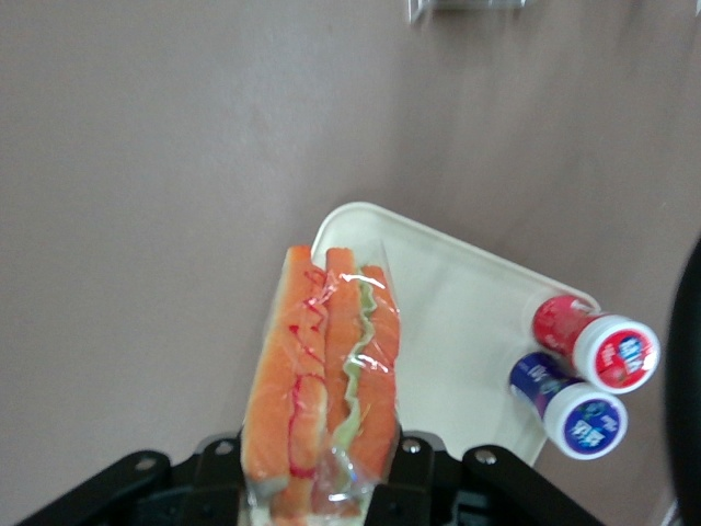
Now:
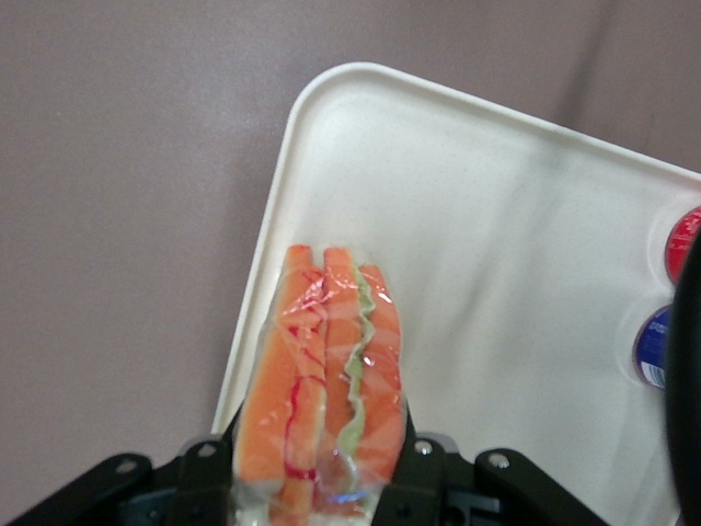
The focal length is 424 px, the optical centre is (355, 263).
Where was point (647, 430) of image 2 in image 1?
[514, 425]
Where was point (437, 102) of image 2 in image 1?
[405, 224]
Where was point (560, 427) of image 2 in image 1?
[459, 418]
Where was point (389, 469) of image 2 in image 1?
moved
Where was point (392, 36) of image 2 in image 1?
[384, 185]
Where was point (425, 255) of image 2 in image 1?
hidden
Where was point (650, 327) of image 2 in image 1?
[518, 364]
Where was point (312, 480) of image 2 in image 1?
moved
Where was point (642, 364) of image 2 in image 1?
[512, 385]
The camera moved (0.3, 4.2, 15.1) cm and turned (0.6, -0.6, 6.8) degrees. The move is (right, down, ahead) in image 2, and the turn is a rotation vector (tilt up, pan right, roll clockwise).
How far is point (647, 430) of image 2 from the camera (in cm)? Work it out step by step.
In image 1: (514, 425)
Lens distortion: small
With the camera's turn undone = (514, 425) rotated by (-0.6, 0.6, -6.8) degrees = (538, 410)
Shift in x = 538 − 647 = -109 px
Pixels from centre = 538 − 355 = 183 px
Depth = (focal length × move right − pixels from centre × move ahead) ÷ shift = (424 × 0.3 − 183 × 15.1) ÷ (-109) = (127.2 − 2763.3) ÷ (-109) = -2636.1 ÷ (-109) = 24.2 cm
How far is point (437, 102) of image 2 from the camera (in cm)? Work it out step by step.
In image 1: (405, 224)
Lens distortion: small
With the camera's turn undone = (405, 224) rotated by (-0.6, 0.6, -6.8) degrees = (405, 223)
Shift in y = 223 − 102 = 121 px
Pixels from centre = 223 − 263 = -40 px
Depth = (focal length × move down − pixels from centre × move ahead) ÷ shift = (424 × 4.2 − (-40) × 15.1) ÷ 121 = (1780.8 − (-604)) ÷ 121 = 2384.8 ÷ 121 = 19.7 cm
